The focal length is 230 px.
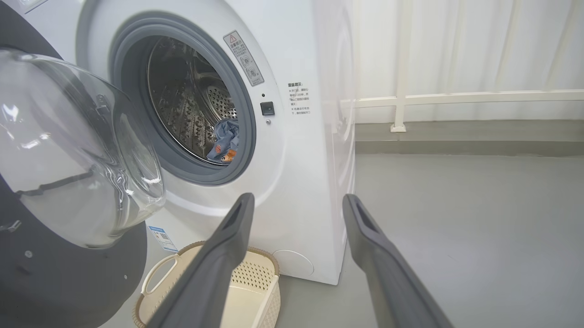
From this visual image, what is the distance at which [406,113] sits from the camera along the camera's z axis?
1.278m

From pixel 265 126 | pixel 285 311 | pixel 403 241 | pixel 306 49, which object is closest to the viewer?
pixel 306 49

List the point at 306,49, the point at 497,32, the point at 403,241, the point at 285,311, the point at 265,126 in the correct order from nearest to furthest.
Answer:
the point at 306,49, the point at 265,126, the point at 285,311, the point at 403,241, the point at 497,32

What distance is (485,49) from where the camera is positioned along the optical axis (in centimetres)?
98.3

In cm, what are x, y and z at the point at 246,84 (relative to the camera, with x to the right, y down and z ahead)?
(-7.2, -16.0, 37.2)

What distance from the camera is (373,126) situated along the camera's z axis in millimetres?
1359

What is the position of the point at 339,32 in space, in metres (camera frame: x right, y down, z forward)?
(0.098, -0.289, 0.433)

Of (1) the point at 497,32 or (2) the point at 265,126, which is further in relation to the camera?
(1) the point at 497,32

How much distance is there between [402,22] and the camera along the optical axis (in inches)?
41.30

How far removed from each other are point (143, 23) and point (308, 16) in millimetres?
294

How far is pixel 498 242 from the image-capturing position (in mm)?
631

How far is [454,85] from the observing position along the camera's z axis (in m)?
1.103

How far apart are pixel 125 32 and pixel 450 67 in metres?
1.305

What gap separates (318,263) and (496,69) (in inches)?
49.12

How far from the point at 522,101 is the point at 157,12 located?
1516 millimetres

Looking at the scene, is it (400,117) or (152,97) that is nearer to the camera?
(152,97)

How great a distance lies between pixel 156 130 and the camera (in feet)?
1.902

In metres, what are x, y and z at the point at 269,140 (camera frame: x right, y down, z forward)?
(-0.038, -0.073, 0.416)

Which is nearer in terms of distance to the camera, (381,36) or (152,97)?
(152,97)

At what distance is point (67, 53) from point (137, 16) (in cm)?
21.1

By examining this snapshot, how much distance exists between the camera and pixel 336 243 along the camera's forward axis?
51.0 centimetres

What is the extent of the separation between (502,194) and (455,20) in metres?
0.795

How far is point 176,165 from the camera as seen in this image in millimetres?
572
